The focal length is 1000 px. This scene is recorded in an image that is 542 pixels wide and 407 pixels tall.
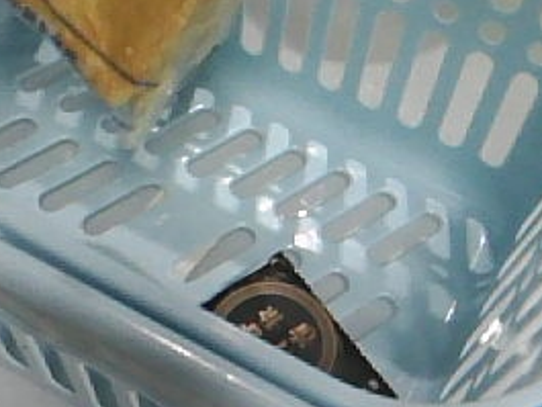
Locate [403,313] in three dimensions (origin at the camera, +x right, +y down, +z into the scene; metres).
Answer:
(0.054, 0.045, 0.406)

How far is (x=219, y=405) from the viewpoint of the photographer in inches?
7.65

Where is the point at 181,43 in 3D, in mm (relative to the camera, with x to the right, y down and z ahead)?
(-28, -50, 320)

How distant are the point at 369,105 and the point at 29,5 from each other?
162 mm

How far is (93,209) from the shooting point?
0.421 metres

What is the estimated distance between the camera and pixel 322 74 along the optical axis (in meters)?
0.433

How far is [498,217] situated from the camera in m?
0.428

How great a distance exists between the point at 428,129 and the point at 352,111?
35mm

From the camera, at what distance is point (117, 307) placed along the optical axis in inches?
7.86

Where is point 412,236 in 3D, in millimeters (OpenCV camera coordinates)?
(60, 14, 427)

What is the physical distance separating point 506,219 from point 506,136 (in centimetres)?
3.7

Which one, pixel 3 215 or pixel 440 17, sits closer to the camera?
pixel 3 215

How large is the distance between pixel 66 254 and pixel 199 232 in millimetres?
213

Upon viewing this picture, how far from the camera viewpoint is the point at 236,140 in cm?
44.6

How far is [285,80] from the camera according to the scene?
447mm

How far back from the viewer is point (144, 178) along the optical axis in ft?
1.415

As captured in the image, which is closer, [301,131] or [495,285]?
[495,285]

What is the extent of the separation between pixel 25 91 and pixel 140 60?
151mm

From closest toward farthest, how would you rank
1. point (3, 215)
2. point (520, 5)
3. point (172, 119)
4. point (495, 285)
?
1. point (3, 215)
2. point (520, 5)
3. point (495, 285)
4. point (172, 119)

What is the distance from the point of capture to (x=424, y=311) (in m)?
0.408

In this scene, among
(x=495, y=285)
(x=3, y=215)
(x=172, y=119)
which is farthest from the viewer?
(x=172, y=119)

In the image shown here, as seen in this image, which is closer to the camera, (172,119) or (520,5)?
(520,5)

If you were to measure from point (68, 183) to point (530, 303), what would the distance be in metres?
0.214
